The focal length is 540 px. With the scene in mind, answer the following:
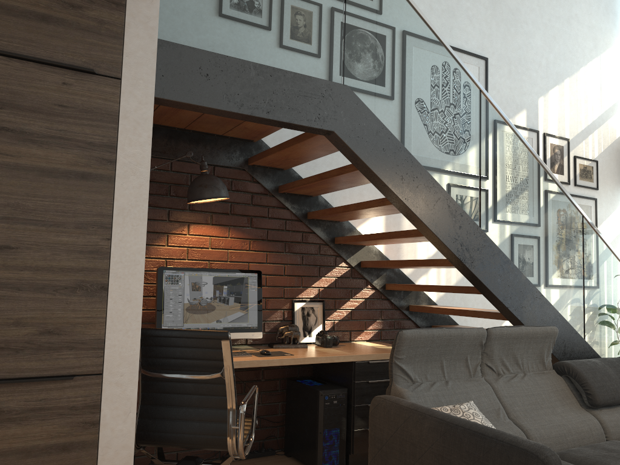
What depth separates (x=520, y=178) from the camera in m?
3.59

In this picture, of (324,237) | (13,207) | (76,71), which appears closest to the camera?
(13,207)

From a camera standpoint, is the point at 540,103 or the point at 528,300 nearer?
the point at 528,300

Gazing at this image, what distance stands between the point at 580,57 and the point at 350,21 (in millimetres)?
4160

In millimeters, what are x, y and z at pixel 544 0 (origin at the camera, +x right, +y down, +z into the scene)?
(2480, -2455, 5691)

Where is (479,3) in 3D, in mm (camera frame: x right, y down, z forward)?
(1636, -2215, 5190)

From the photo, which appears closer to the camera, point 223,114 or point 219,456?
point 223,114

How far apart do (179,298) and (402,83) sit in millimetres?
1893

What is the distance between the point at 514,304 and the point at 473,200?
2.36ft

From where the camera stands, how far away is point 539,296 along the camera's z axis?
3.55m

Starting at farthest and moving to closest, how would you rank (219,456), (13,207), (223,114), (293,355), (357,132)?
(219,456)
(293,355)
(357,132)
(223,114)
(13,207)

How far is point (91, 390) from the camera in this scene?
2.01 metres

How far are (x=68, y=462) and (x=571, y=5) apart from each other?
642 centimetres

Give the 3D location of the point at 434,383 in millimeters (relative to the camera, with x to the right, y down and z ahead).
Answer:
(665, 807, 2868)

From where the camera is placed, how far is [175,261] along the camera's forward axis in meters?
3.57

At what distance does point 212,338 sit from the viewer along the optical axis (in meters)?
2.35

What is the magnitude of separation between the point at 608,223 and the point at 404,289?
3.23 metres

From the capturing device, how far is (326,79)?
9.39ft

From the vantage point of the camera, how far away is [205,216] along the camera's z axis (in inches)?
145

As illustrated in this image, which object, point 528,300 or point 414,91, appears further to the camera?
point 528,300

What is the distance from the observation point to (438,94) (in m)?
3.26

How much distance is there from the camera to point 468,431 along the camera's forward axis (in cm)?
218

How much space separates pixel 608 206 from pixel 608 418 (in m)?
3.57
